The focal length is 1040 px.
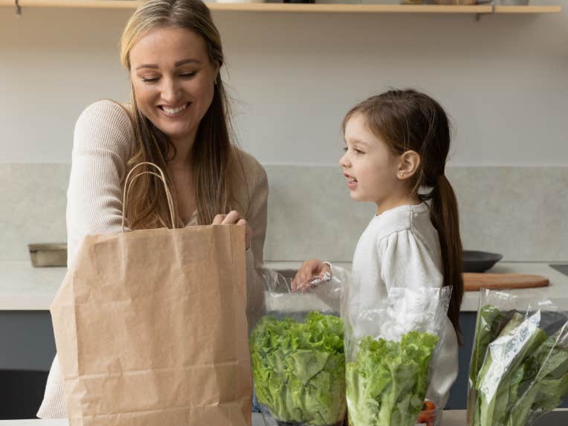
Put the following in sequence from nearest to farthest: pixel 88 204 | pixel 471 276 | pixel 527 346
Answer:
pixel 527 346 < pixel 88 204 < pixel 471 276

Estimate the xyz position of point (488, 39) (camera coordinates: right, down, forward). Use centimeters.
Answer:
(64, -54, 331)

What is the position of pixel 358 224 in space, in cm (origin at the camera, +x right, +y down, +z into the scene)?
(23, 4, 330)

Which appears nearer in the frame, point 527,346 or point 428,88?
point 527,346

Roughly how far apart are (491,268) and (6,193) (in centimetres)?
150

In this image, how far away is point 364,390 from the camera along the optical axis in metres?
1.25

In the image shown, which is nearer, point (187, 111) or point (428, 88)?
point (187, 111)

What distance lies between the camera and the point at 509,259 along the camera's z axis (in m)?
3.37

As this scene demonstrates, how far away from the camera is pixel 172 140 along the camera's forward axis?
1.90 m

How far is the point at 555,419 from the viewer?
5.38ft

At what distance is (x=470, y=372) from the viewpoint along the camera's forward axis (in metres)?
1.31

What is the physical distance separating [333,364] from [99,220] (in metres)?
0.52

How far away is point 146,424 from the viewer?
4.49 feet

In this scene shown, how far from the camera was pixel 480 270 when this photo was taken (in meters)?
3.10

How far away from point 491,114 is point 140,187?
183cm

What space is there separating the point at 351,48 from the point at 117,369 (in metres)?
2.08

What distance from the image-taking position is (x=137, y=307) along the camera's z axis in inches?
53.7

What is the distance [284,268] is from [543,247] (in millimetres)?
886

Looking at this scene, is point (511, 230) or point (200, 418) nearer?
point (200, 418)

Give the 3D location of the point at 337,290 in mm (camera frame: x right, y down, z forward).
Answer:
(73, 106, 1436)

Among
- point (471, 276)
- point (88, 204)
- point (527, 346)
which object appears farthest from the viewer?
point (471, 276)

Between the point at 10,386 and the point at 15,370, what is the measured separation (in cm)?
4

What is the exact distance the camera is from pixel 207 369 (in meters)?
1.38
